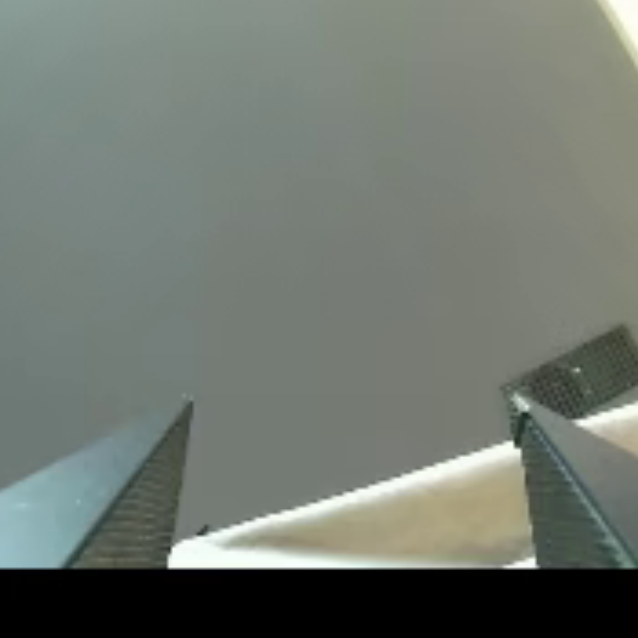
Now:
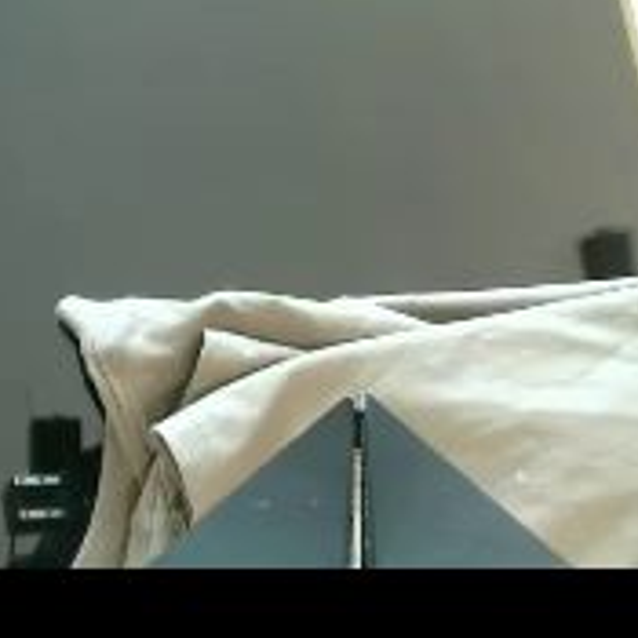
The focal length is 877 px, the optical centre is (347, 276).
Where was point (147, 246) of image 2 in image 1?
out of view
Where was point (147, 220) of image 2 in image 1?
out of view
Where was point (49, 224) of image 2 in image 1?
out of view
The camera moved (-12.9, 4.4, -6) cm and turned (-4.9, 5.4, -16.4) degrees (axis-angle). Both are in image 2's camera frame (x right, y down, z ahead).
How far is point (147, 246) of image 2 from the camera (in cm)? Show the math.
Same point in image 1: out of view, so can't triangulate
Depth by eye ≈ 42.1 cm
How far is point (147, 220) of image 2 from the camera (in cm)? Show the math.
Same point in image 1: out of view, so can't triangulate
Depth by eye ≈ 42.3 cm
